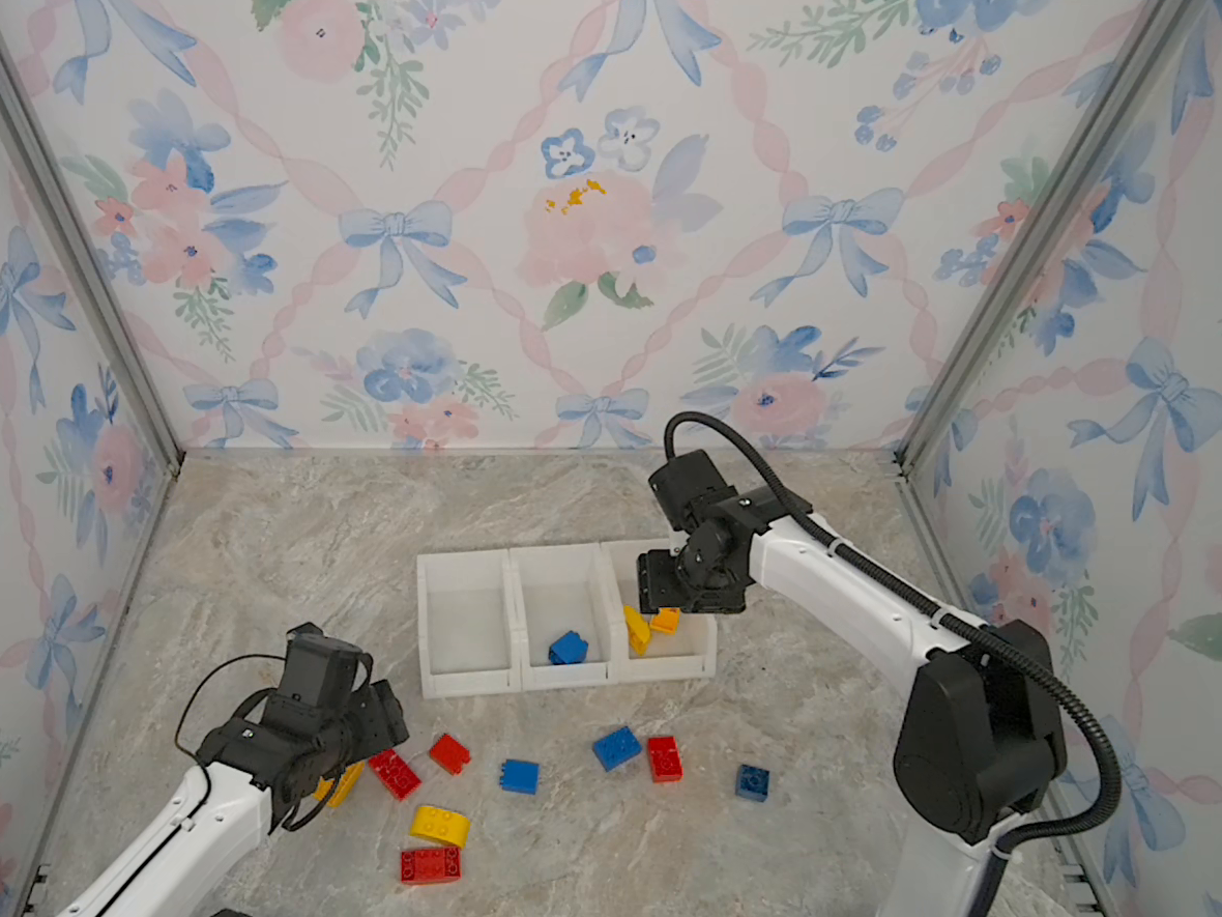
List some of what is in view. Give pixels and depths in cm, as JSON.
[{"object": "dark blue lego brick", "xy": [753, 783], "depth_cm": 87.9}, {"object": "red lego brick", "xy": [666, 768], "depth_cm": 89.7}, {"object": "yellow lego brick", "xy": [453, 827], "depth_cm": 85.5}, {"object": "small red lego brick", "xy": [451, 753], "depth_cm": 91.8}, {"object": "blue lego brick", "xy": [516, 776], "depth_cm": 90.8}, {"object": "red lego brick", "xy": [422, 864], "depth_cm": 82.5}]
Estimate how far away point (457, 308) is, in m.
1.067
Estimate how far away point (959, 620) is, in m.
0.532
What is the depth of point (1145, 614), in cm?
82.2
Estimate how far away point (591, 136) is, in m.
0.902
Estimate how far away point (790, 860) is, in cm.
84.7
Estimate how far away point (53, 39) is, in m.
0.813
